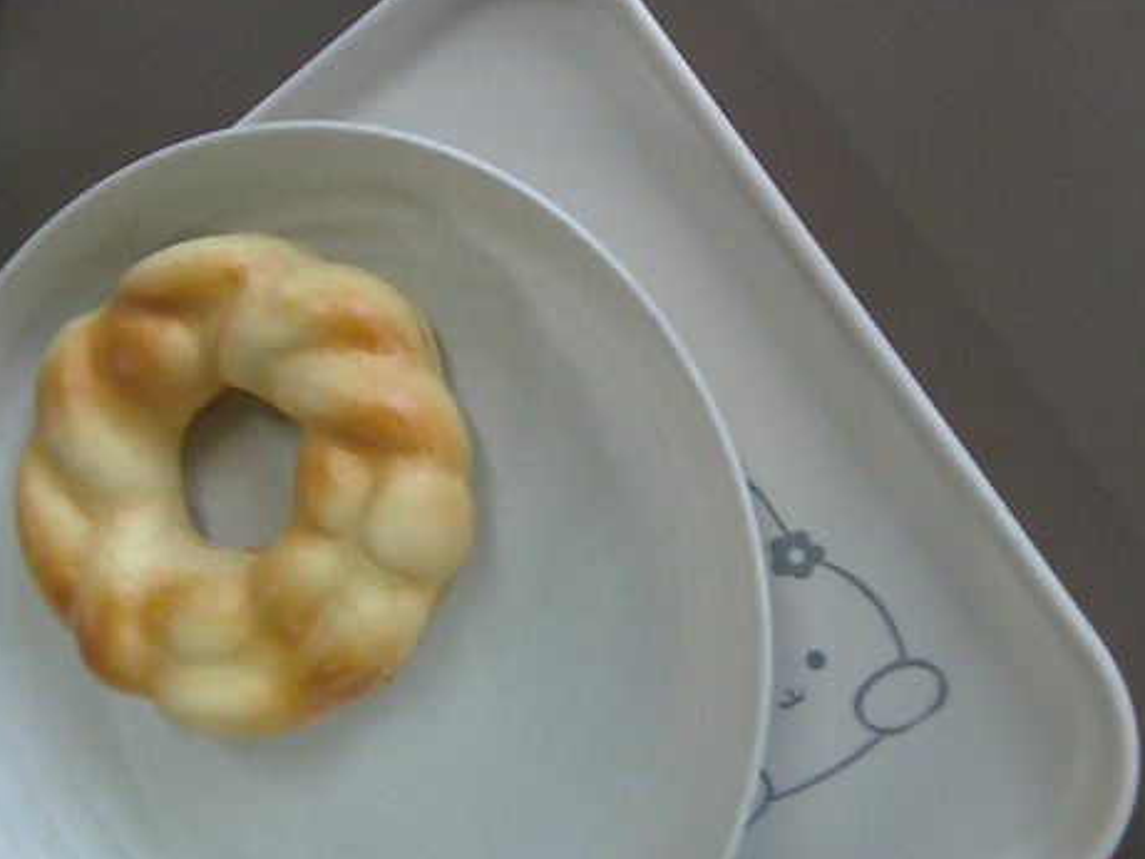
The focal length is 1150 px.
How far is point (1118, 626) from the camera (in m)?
0.216
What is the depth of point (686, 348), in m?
0.240
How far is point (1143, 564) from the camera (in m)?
0.215
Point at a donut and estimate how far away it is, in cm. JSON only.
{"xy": [244, 641], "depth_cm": 23.3}
